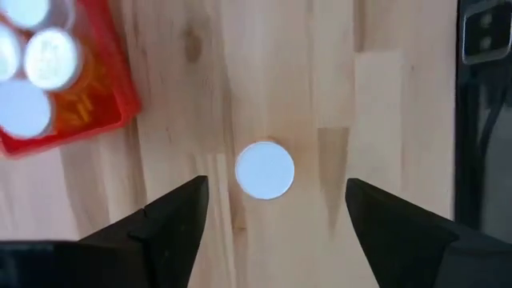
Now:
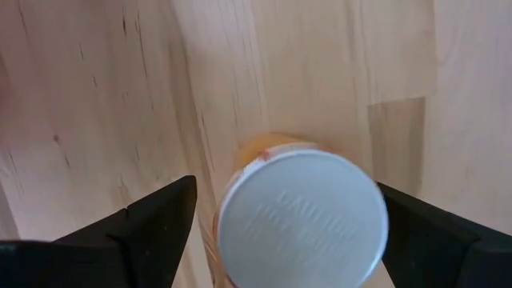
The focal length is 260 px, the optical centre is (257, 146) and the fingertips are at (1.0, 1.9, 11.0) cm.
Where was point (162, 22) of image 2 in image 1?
[222, 82]
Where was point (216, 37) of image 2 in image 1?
[244, 90]
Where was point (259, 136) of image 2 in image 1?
[261, 138]
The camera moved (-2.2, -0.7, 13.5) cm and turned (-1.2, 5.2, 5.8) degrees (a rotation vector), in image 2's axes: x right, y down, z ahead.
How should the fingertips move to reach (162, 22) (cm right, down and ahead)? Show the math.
In image 1: (222, 82)
Lens distortion: small
Corrected for the turn = (222, 82) rotated by (1.2, -5.2, -5.8) degrees = (191, 80)
Shift in y = 80 - 22 = 58 px
Pixels from centre = 80 - 146 = -66 px
Depth = (focal length × move down - pixels from centre × move ahead) / shift = (260 × (-0.7) - (-66) × 13.5) / 58 = (-182 - (-891)) / 58 = 709 / 58 = 12.2 cm
Right of the camera = (x - centre x) × depth / focal length = (162 - 257) × 12.2 / 260 = -4.5 cm
Down from the camera = (y - centre y) × depth / focal length = (22 - 146) × 12.2 / 260 = -5.8 cm
From the fingertips = (right, down, depth) - fingertips = (-4.5, -5.8, 12.2) - (1.0, 1.9, 11.0) = (-5.5, -7.7, 1.2) cm
Is that point where the fingertips would close? no
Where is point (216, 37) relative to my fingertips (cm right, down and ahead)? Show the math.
In image 1: (244, 90)
Lens distortion: small
Corrected for the turn = (244, 90) rotated by (1.2, -5.2, -5.8) degrees = (214, 87)
Shift in y = 87 - 37 = 50 px
Pixels from centre = 87 - 146 = -59 px
Depth = (focal length × move down - pixels from centre × move ahead) / shift = (260 × (-0.7) - (-59) × 13.5) / 50 = (-182 - (-796.5)) / 50 = 614.5 / 50 = 12.3 cm
Right of the camera = (x - centre x) × depth / focal length = (216 - 257) × 12.3 / 260 = -1.9 cm
Down from the camera = (y - centre y) × depth / focal length = (37 - 146) × 12.3 / 260 = -5.2 cm
From the fingertips = (right, down, depth) - fingertips = (-1.9, -5.2, 12.3) - (1.0, 1.9, 11.0) = (-2.9, -7.1, 1.3) cm
Is that point where the fingertips would close? no
